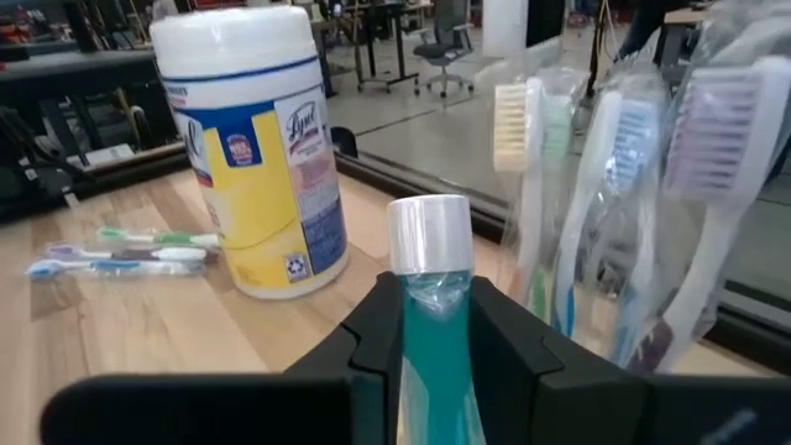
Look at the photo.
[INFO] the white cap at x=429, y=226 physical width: 21 millimeters
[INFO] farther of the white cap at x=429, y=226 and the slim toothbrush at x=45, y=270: the slim toothbrush
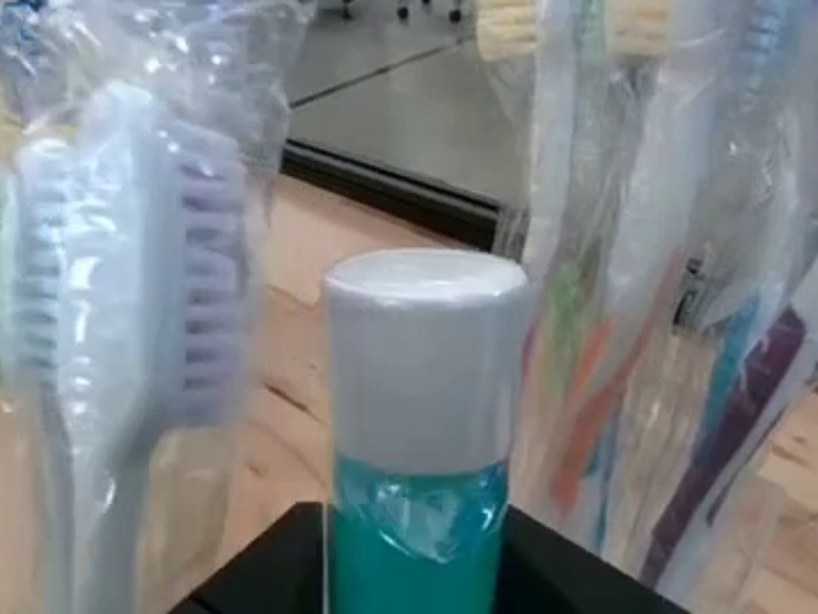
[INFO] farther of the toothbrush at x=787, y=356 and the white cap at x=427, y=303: the toothbrush
